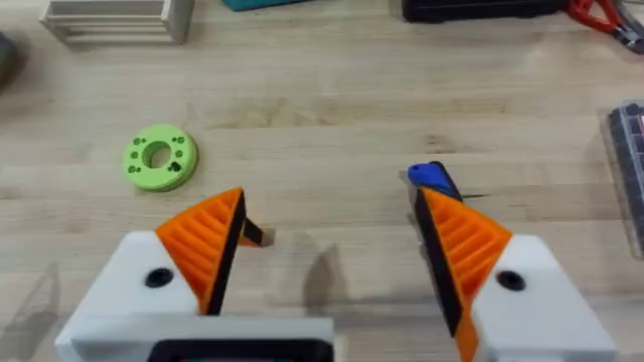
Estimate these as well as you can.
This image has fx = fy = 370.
- From the surface at (339, 242), how far is the surface at (59, 38)?
- 50.6 cm
- From the surface at (285, 124), how far is the surface at (436, 57)?
- 23.2 cm
- From the surface at (344, 230), how far is the surface at (5, 258)?
- 41.4 cm
- How far from the camera would you say the surface at (59, 38) is?
- 53.9 cm
- Along the viewing direction, how far away is the surface at (344, 230)?
- 44.1 cm
